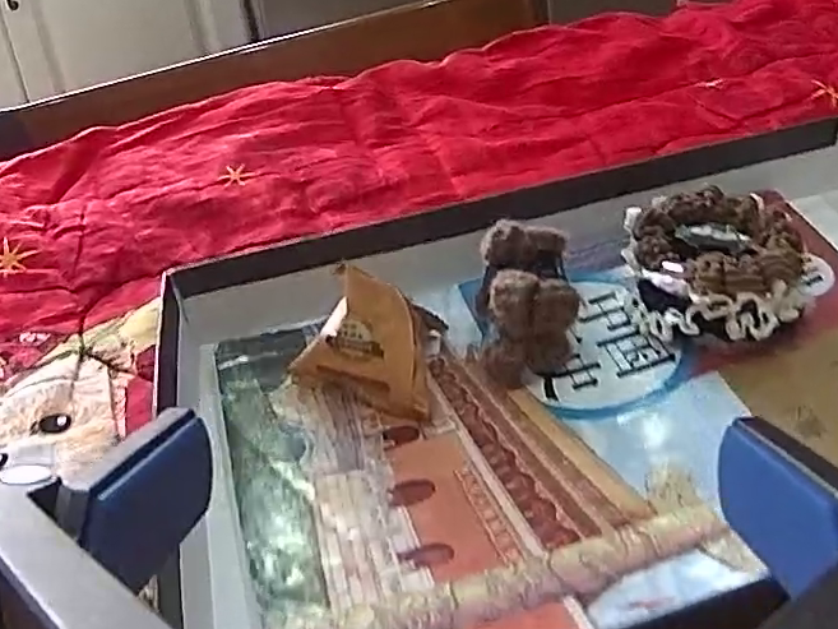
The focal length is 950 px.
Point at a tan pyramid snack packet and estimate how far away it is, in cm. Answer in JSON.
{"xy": [365, 346], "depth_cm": 33.2}
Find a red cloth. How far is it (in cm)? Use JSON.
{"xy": [359, 139], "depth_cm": 54.5}
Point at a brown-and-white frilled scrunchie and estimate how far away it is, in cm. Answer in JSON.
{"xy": [728, 267], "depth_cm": 33.7}
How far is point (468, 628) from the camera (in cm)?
26.0
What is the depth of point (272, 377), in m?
0.367
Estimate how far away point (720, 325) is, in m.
0.344
